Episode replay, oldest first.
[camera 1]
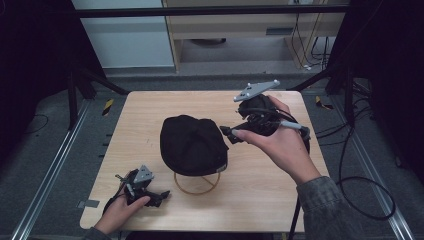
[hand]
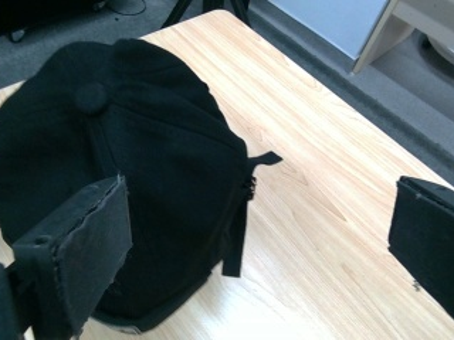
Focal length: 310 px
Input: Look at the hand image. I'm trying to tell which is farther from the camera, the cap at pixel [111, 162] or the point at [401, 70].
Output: The point at [401, 70] is the more distant one.
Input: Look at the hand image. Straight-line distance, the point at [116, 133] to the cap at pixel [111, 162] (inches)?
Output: It comes to 0.6 inches.
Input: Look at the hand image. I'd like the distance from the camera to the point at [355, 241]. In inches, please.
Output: Around 16.0 inches.
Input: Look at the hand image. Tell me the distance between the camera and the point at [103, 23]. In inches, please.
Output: The camera is 62.0 inches from the point at [103, 23].
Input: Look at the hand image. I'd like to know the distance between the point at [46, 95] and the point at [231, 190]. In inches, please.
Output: ~4.6 inches
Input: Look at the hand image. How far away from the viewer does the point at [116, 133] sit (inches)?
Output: Somewhere near 5.9 inches.
